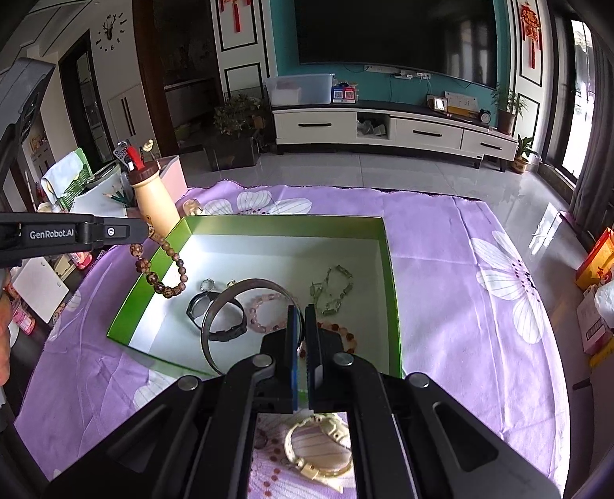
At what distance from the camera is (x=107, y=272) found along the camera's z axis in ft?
1.124

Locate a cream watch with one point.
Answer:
(318, 447)

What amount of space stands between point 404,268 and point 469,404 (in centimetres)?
20.2

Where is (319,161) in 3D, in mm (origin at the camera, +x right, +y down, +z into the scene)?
(89, -628, 1665)

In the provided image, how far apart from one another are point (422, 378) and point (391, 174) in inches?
63.11

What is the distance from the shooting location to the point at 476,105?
141.7cm

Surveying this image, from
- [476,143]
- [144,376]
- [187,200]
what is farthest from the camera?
[476,143]

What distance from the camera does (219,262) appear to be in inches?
13.53

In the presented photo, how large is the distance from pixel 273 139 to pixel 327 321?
1.809m

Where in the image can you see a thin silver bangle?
[251, 285]

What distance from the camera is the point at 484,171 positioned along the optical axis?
156.6 cm

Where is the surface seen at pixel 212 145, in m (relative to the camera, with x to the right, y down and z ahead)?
(-0.690, -0.762, 1.569)

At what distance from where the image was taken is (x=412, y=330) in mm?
246

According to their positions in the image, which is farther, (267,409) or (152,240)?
(152,240)

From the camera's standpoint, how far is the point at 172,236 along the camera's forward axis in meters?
0.293

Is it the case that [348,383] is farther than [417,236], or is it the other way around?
[417,236]

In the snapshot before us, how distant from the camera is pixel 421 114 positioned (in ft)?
4.566

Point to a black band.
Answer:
(217, 335)

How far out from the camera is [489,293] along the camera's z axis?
0.866ft

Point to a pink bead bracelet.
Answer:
(267, 299)

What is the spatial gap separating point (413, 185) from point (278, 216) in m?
1.349
